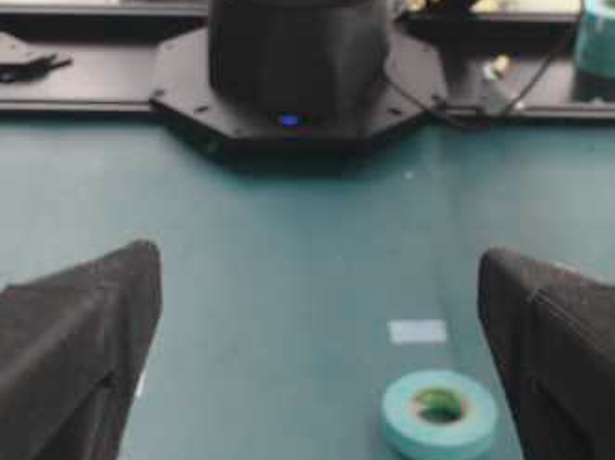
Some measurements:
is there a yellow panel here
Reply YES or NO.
NO
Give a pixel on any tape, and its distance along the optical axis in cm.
x=439, y=416, 54.8 cm
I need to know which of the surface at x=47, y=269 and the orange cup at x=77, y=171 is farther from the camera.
I'd need a view that shows the orange cup, and this one doesn't.
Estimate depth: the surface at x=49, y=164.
Close to 74.7 cm.
